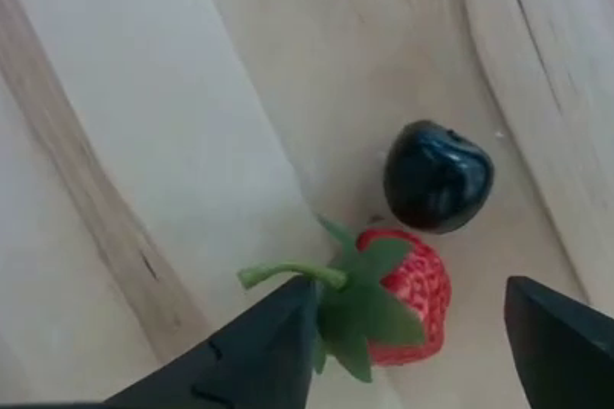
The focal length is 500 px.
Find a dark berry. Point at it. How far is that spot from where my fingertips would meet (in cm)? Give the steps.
Where the fingertips would meet: at (424, 299), depth ≈ 10.9 cm
Dark berry: at (439, 176), depth ≈ 10.7 cm
Forward = object depth − fingertip depth = 10.7 − 10.9 = -0.2 cm
Right of the fingertips ≈ 0.3 cm
Down from the fingertips ≈ -2.7 cm
Distance = √(forward² + right² + down²) = √((-0.2)² + 0.3² + (-2.7)²) = 2.7 cm
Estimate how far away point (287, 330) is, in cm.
7.9
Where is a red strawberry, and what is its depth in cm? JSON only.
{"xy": [402, 293], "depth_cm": 11.0}
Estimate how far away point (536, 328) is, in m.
0.092
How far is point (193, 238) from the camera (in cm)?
12.9
